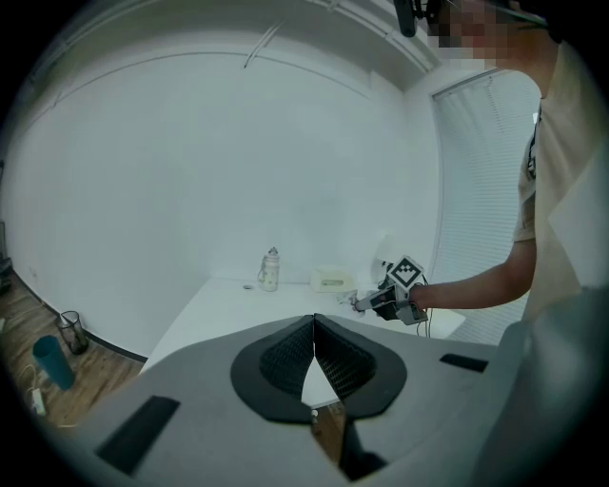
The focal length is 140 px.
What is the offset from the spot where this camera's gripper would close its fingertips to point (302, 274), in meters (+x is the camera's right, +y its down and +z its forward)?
(-0.055, 0.117, 0.676)

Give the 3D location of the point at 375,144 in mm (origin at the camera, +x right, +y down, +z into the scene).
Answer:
(447, -691, 833)

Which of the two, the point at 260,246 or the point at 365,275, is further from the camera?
the point at 365,275

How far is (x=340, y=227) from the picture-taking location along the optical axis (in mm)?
818

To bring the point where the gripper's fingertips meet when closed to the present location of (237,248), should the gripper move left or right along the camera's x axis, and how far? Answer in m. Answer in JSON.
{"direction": "left", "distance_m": 0.367}

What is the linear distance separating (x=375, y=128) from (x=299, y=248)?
1003 mm

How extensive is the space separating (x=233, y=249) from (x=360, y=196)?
772 millimetres

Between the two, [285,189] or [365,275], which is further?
[365,275]

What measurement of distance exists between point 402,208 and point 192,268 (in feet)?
4.554

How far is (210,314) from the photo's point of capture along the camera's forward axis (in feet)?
1.255

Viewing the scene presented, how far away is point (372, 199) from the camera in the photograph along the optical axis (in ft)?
2.838

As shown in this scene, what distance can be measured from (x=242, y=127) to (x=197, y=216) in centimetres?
50.2

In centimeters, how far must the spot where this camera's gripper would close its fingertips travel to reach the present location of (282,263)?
65.7

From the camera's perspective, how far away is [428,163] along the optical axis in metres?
0.809

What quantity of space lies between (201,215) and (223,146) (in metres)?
0.361

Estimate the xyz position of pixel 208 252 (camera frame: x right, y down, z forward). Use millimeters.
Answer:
(-497, 43, 619)

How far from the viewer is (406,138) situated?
3.028ft

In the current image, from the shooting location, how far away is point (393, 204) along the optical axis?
92.7 centimetres

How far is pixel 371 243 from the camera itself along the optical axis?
90.1 centimetres

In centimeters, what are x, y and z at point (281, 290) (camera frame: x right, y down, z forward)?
(-14.3, 22.8, 67.3)

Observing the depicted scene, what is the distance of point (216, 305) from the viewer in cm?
43.4

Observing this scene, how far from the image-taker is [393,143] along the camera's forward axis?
34.75 inches

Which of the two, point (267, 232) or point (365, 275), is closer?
point (267, 232)

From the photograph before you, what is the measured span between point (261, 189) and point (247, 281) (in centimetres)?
46.5

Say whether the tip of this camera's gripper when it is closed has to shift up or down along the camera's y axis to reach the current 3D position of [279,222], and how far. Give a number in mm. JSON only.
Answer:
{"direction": "up", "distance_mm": 162}
